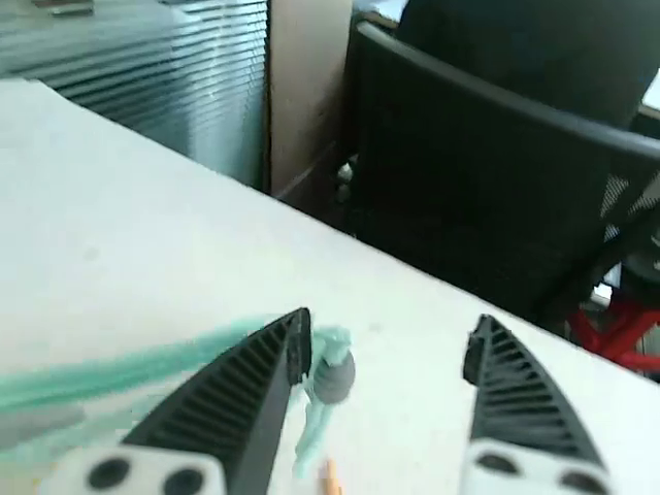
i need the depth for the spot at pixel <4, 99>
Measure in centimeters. 60.9 centimeters
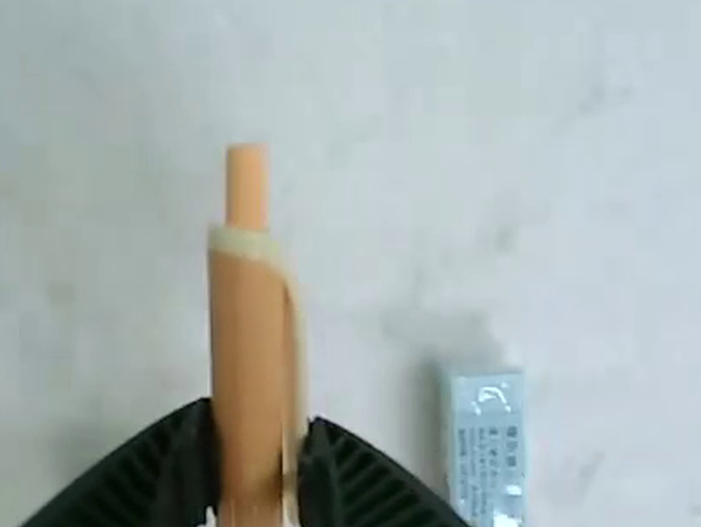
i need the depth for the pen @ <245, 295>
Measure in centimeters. 12.0 centimeters
